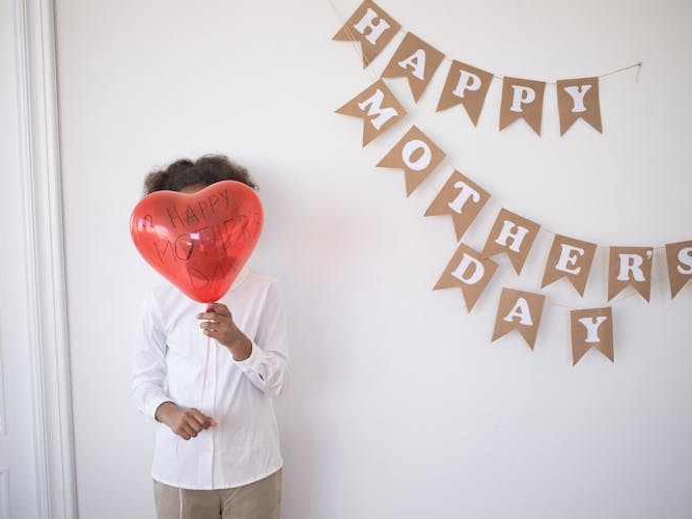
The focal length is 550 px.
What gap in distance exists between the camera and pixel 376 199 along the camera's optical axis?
1453mm

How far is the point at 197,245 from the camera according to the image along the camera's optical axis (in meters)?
1.02

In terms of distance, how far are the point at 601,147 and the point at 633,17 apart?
36cm

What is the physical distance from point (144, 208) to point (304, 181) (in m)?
0.49

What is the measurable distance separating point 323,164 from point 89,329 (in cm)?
75

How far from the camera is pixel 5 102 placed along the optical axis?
1.38 m

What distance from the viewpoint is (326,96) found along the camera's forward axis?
56.2 inches

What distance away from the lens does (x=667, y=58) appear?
148 centimetres

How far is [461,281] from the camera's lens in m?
1.46

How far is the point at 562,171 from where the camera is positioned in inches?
58.2

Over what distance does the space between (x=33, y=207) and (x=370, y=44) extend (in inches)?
37.5

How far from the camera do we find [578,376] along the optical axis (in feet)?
4.97

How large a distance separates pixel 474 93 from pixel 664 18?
1.87ft

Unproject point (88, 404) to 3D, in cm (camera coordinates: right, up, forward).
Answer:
(-68, -38, 144)

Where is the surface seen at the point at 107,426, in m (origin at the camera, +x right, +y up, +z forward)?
(-0.63, -0.44, 1.45)

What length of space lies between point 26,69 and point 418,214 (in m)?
1.05

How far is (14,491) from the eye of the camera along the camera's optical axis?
1.44 meters

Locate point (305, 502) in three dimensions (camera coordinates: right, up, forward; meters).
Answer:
(-0.11, -0.66, 1.49)
